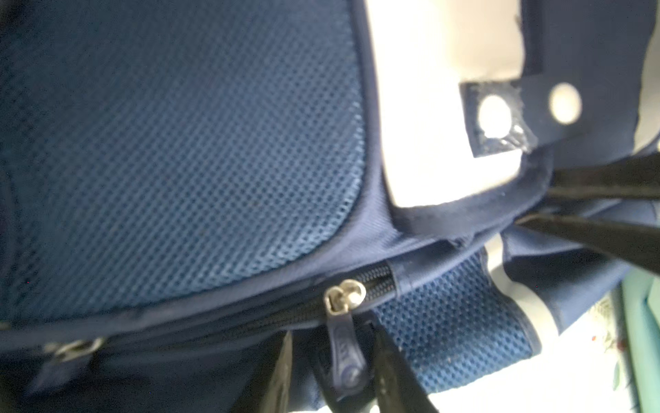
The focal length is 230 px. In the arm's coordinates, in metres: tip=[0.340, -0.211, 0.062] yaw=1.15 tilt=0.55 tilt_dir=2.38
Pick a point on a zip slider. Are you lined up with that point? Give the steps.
Zip slider: pixel (344, 297)
Going straight down, the gripper lands at: (328, 340)
Error right in the picture ~ 0.003 m
Error up in the picture ~ 0.020 m
Picture right, in the arm's axes = (cos(yaw), sin(yaw)) = (cos(1.15), sin(1.15)) = (0.408, 0.913)
Picture up, in the arm's axes = (-sin(yaw), cos(yaw)) = (-0.913, 0.408)
Move = error right * picture right + error up * picture up = 0.003 * (0.408, 0.913) + 0.020 * (-0.913, 0.408) = (-0.017, 0.011) m
Goal = tip + move = (0.340, -0.211) + (-0.017, 0.011) = (0.323, -0.200) m
Length of the move = sqrt((-0.017)**2 + 0.011**2) = 0.02025 m
Lined up (within 0.02 m)? 0.02025 >= 0.02, so no
